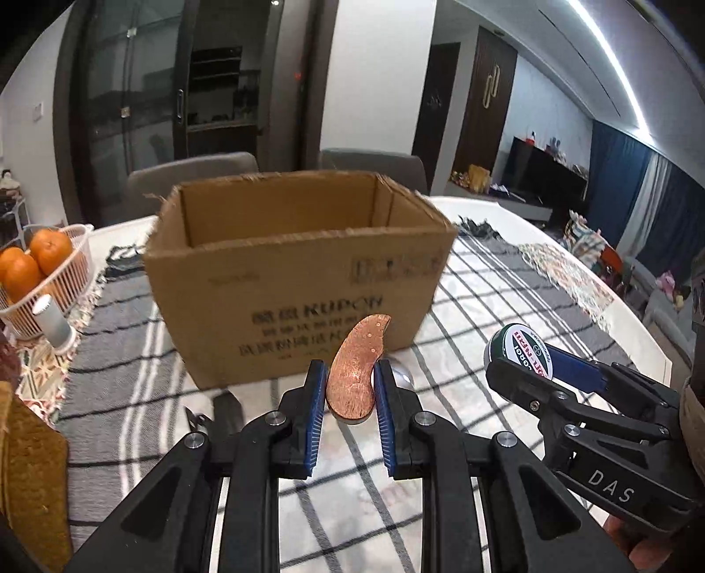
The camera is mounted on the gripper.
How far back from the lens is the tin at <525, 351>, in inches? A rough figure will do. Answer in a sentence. The tin at <525, 351> is at a depth of 5 in.
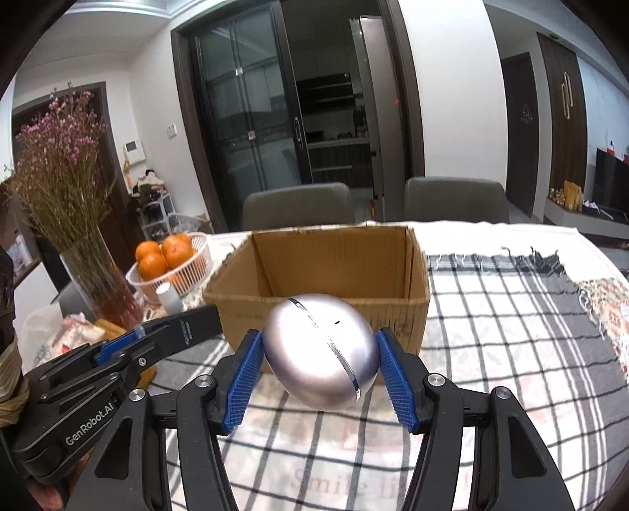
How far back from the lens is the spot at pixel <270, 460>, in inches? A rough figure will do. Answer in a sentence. The spot at pixel <270, 460> is at a depth of 8 in.
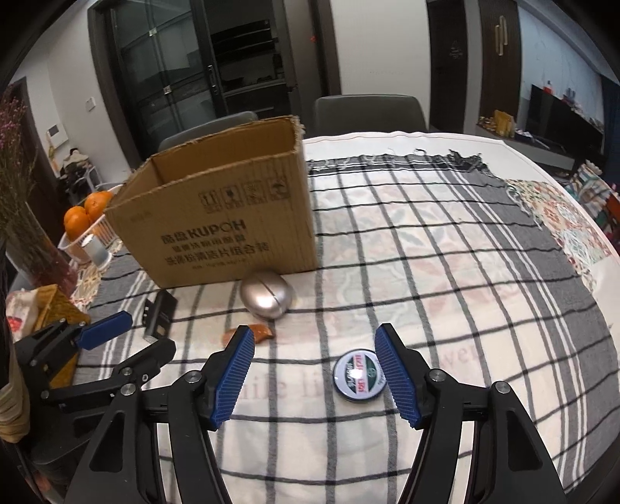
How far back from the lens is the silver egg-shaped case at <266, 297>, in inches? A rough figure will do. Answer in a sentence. The silver egg-shaped case at <266, 297> is at a depth of 9 in.
